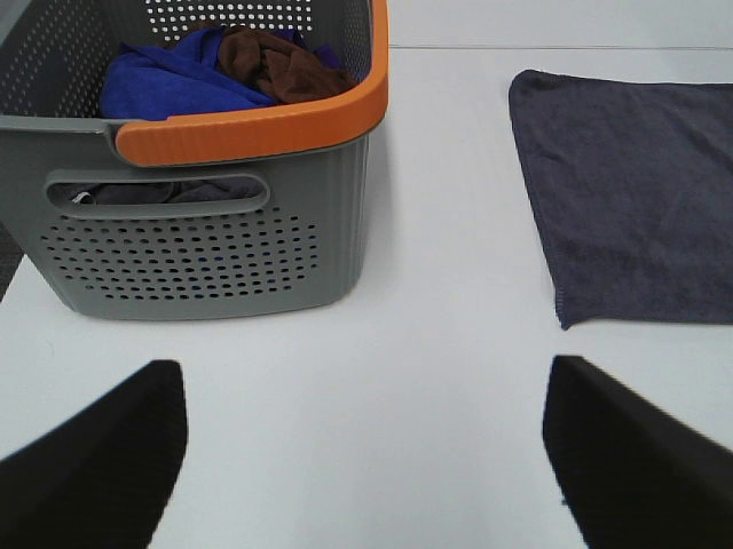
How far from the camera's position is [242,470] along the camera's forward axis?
0.359 meters

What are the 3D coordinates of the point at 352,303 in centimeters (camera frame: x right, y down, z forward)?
(-1.0, 4.3, 44.6)

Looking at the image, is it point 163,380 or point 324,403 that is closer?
point 163,380

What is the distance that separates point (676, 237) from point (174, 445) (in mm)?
492

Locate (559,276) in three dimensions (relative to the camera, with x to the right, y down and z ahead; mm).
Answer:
(159, 22, 462)

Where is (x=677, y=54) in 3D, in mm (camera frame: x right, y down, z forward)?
(387, -242, 705)

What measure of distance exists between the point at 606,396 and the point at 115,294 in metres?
0.368

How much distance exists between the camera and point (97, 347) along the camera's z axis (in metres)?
0.415

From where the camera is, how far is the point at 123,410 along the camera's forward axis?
93 millimetres

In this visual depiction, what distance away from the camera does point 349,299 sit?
0.448m

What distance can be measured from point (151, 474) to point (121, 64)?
0.507 metres

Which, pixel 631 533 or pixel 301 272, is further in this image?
pixel 301 272

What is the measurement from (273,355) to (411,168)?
0.239 metres

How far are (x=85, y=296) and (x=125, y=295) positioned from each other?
2.9 cm

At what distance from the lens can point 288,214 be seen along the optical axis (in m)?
0.346

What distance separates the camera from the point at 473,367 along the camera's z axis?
410 millimetres

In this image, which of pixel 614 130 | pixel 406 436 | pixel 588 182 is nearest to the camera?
pixel 406 436

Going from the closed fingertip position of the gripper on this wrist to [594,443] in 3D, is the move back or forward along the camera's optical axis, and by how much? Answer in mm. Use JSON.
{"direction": "back", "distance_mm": 21}

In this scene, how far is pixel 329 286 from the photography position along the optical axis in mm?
421

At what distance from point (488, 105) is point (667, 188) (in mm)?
201

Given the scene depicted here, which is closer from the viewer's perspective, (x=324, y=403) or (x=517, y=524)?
(x=517, y=524)

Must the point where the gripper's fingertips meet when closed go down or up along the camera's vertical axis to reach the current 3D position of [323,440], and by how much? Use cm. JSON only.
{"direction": "down", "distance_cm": 9.4}

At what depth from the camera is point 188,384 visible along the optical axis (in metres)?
0.397

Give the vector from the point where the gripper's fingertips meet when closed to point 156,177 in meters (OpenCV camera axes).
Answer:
(-0.110, -0.070, 0.180)

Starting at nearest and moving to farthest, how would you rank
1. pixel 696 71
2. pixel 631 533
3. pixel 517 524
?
pixel 631 533 < pixel 517 524 < pixel 696 71

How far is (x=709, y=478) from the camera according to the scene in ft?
0.243

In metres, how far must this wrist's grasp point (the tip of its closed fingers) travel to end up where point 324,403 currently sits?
0.281
